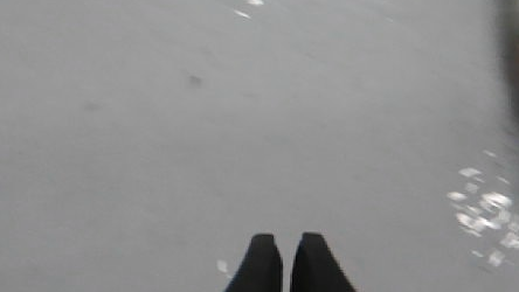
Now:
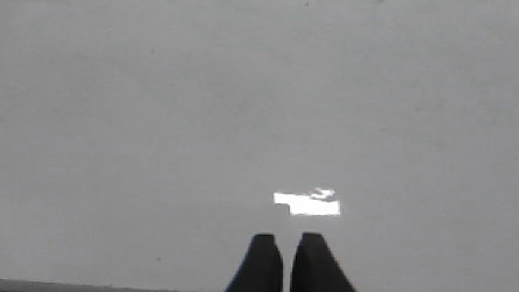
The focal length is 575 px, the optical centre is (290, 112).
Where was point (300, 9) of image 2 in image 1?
[1, 125]
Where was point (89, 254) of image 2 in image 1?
out of view
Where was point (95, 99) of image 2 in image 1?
out of view
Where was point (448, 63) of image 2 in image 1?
[169, 154]
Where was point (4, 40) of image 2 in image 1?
out of view
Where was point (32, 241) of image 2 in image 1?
out of view
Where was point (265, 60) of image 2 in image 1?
out of view
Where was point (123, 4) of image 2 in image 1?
out of view
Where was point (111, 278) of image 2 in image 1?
out of view
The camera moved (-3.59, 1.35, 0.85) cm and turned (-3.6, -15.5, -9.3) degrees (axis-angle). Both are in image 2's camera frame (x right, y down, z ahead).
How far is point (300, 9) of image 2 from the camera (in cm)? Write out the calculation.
Same point in image 1: (1, 125)
Lens distortion: small
Without the rotation = (1, 125) rotated by (3.6, 15.5, 9.3) degrees = (180, 58)
Shift in x = 180 - 300 = -120 px
Pixels from centre = 180 - 290 = -110 px
Depth = (focal length * move right - pixels from centre * move ahead) / shift = (575 * (-3.59) - (-110) * 0.85) / (-120) = (-2064.25 - (-93.5)) / (-120) = -1970.75 / (-120) = 16.4 cm
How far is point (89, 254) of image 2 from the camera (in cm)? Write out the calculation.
Same point in image 1: out of view, so can't triangulate
Estimated depth: about 15.9 cm
